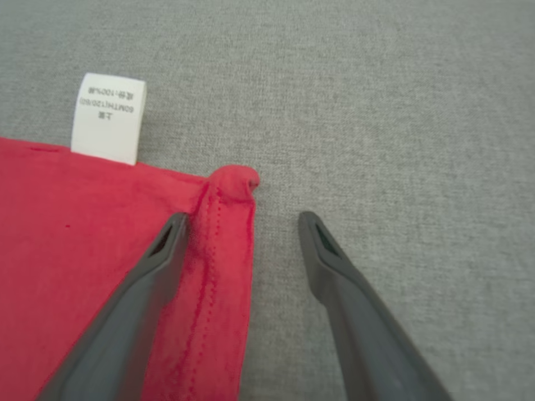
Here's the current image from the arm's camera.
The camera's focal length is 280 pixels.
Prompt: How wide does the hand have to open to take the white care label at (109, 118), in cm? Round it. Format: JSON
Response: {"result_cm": 3}

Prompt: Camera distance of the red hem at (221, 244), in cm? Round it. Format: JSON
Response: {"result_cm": 10}

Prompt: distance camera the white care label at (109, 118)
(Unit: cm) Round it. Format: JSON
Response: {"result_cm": 11}

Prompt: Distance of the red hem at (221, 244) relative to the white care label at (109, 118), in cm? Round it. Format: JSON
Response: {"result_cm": 6}

